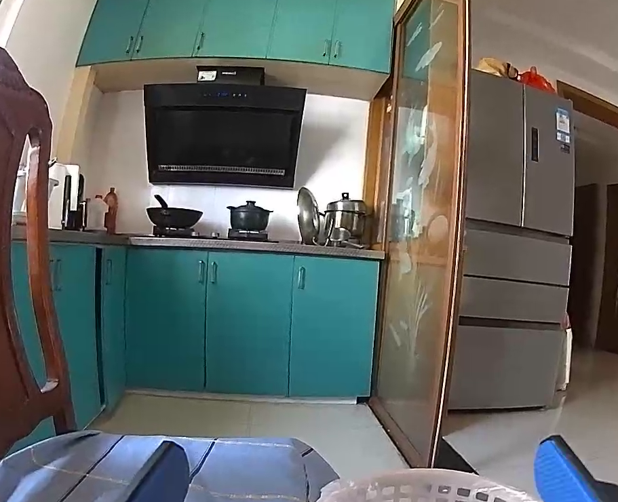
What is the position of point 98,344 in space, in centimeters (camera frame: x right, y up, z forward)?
(-90.1, -35.2, 158.1)

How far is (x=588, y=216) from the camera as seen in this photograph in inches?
172.40

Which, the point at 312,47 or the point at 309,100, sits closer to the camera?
the point at 312,47

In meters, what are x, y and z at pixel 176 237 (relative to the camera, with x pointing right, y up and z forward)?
(-0.691, 0.086, 2.117)

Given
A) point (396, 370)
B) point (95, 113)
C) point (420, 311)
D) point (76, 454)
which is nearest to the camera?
point (76, 454)

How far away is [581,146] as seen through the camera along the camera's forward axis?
400.4 centimetres

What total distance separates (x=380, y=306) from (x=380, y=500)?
1.671 m

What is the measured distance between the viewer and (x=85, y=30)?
2.013m

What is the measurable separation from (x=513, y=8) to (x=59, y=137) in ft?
9.695

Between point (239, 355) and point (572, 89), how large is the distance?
328.3 cm

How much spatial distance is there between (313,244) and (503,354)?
1146 mm

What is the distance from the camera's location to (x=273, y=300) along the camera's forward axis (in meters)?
1.999

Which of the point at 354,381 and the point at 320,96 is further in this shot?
the point at 320,96

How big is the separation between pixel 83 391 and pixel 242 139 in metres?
1.557

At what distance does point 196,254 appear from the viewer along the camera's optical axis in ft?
6.482

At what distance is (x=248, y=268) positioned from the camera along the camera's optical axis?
199.4 centimetres

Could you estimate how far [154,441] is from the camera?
1.955 ft

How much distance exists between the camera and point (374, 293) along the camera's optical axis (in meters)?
2.044

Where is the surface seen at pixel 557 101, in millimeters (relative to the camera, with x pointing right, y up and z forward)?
(1372, 931, 1994)

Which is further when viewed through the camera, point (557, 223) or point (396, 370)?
point (557, 223)

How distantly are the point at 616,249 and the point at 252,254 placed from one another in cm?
428.7

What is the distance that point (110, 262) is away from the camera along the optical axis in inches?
66.81

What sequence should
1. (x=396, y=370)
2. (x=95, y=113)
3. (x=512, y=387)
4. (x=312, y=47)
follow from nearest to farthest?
(x=396, y=370) < (x=512, y=387) < (x=312, y=47) < (x=95, y=113)
